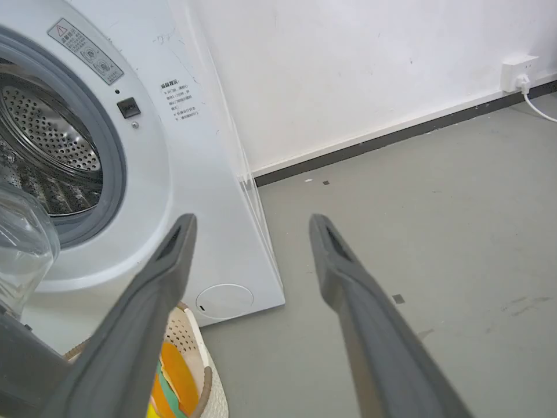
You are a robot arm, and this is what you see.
1. Depth comparison between the steel drum located at column 46, row 139 and the spot at pixel column 276, row 181: which is farther?
When the steel drum located at column 46, row 139 and the spot at pixel column 276, row 181 are compared by camera distance, the farther is the spot at pixel column 276, row 181.
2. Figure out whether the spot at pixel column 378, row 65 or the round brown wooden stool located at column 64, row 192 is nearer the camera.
There isn't a round brown wooden stool in this view.
